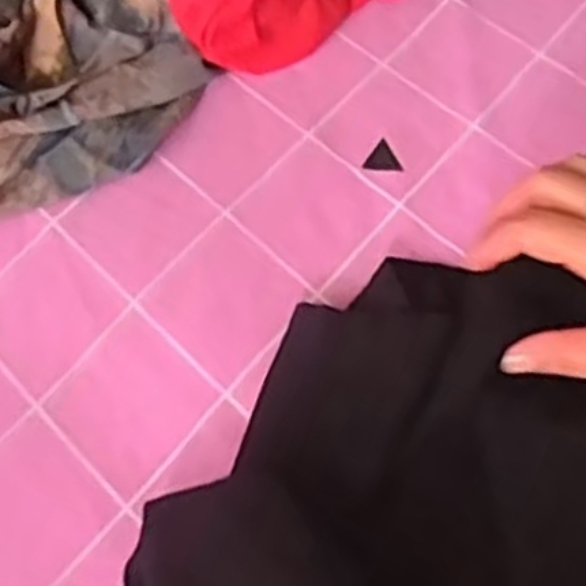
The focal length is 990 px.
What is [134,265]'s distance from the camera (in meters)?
0.593

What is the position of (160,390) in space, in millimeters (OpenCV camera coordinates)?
(-72, 51, 560)

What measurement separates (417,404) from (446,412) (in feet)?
0.048

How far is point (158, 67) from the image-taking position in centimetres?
63.0

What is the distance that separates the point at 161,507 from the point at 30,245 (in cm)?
19.2

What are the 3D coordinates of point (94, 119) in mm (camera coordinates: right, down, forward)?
(-125, -110, 618)

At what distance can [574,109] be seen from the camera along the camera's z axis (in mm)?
621

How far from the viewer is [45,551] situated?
0.533 meters

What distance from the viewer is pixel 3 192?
24.35 inches

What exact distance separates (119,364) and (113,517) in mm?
82

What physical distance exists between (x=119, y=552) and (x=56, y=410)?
0.284 feet

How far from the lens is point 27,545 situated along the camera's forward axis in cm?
53.6

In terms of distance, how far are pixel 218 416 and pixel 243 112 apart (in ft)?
0.666

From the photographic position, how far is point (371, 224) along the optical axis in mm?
589

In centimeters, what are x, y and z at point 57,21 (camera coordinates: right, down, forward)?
(-15.7, -18.1, 64.5)

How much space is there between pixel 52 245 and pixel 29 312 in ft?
0.138

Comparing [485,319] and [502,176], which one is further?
[502,176]

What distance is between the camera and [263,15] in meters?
0.634

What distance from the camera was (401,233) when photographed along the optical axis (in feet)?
1.921
